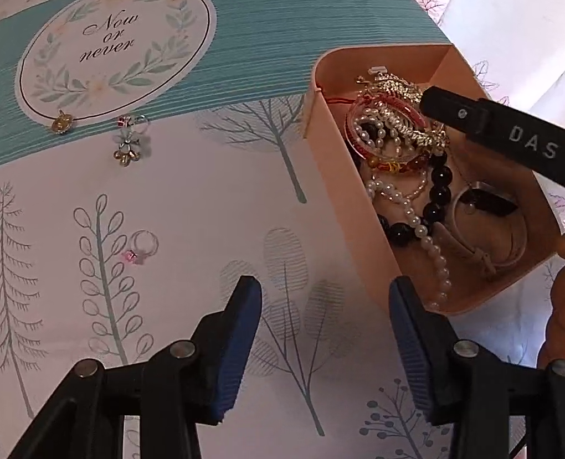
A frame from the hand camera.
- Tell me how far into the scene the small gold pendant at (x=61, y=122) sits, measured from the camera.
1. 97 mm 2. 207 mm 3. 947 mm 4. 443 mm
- 2.
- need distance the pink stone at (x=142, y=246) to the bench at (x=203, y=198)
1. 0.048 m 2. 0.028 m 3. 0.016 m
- 1.
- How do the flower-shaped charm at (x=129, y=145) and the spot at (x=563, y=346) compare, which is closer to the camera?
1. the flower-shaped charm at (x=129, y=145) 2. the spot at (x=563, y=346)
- 2.
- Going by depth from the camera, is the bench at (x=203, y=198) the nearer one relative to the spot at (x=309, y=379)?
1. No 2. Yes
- 1.
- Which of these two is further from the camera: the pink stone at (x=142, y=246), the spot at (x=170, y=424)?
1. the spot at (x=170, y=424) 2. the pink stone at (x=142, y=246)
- 2.
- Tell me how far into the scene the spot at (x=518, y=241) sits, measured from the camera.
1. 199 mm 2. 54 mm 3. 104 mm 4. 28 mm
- 1.
